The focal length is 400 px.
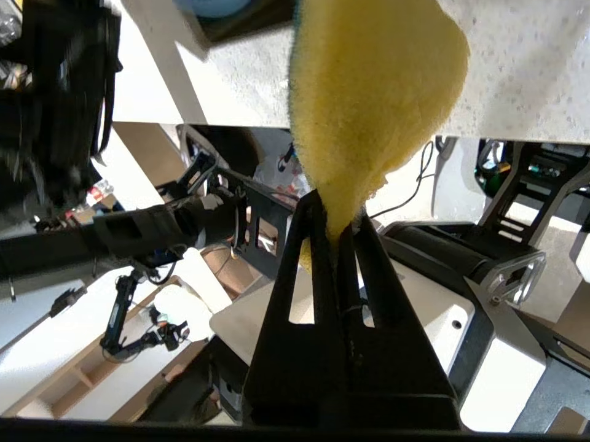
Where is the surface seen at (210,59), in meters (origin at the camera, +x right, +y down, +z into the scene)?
(-0.095, -0.181, 0.444)

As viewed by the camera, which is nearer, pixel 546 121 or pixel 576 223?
pixel 546 121

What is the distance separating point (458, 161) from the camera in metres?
1.054

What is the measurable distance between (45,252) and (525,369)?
1.752 ft

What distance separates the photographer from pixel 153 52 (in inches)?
20.97

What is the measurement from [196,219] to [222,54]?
0.275 meters

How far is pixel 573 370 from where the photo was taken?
37.5 centimetres

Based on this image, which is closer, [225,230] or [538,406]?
[538,406]

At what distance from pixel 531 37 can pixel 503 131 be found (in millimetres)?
58

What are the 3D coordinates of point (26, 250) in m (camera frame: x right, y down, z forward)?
(-0.297, 0.033, 0.433)

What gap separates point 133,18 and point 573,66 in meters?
0.511

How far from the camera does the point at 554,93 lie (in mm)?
211

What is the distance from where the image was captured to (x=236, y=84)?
1.428 feet

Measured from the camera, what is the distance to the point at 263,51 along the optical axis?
373 mm

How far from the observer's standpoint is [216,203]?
655 millimetres

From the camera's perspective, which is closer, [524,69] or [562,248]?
[524,69]

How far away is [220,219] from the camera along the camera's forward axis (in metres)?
0.651
